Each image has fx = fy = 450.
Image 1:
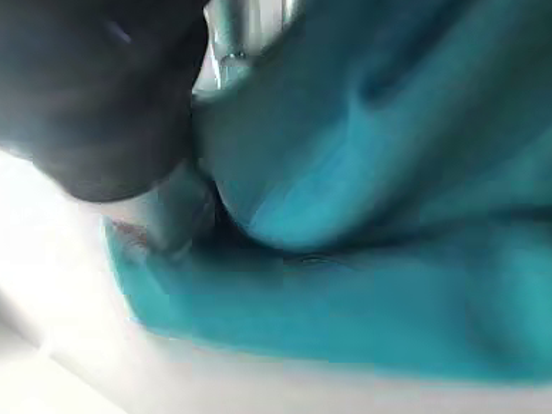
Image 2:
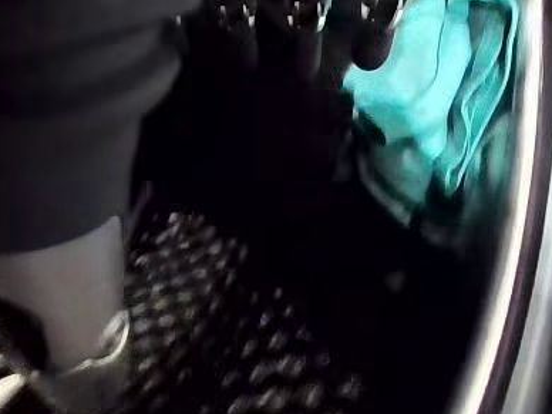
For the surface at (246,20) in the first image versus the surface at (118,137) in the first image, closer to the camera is the surface at (118,137) in the first image.
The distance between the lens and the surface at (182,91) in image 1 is 7 centimetres.
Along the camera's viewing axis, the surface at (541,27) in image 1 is 8 centimetres out.
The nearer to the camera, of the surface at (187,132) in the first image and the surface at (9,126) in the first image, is the surface at (9,126) in the first image.
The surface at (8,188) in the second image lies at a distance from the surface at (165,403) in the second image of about 11 centimetres.
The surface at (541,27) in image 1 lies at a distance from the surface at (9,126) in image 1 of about 9 centimetres.
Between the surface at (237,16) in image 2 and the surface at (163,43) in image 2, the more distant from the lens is the surface at (237,16) in image 2.
